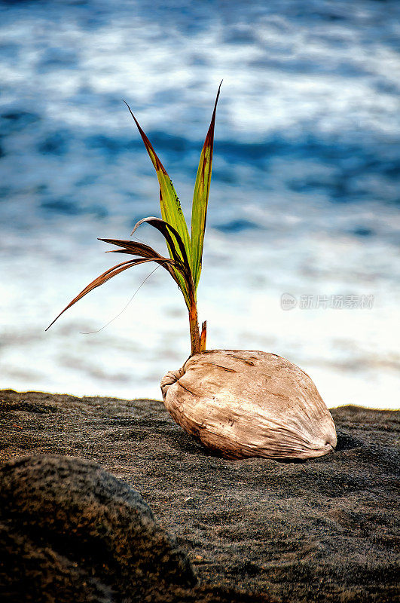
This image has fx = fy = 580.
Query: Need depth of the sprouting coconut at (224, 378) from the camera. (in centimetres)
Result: It's about 77.8 centimetres away.
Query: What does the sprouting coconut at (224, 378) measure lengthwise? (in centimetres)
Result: Somewhere around 49.7 centimetres.
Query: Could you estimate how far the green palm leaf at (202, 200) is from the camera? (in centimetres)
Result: 89.0 centimetres or so.
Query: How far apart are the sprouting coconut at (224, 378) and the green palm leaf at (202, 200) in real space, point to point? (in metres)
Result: Roughly 0.283 metres.
